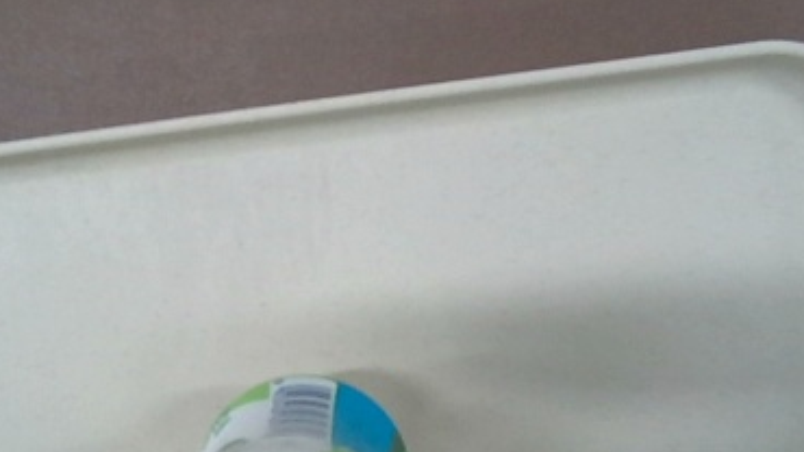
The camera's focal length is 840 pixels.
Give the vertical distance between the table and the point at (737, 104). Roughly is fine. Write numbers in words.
Zero inches
